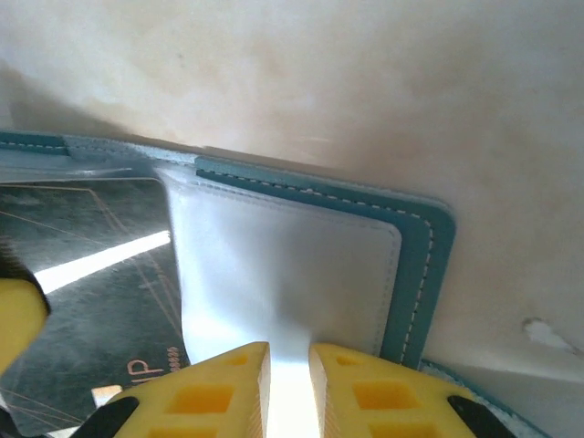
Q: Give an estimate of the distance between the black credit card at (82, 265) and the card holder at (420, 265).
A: about 8.6 centimeters
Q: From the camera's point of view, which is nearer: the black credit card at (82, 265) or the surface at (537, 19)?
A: the surface at (537, 19)
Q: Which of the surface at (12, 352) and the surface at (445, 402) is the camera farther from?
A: the surface at (12, 352)
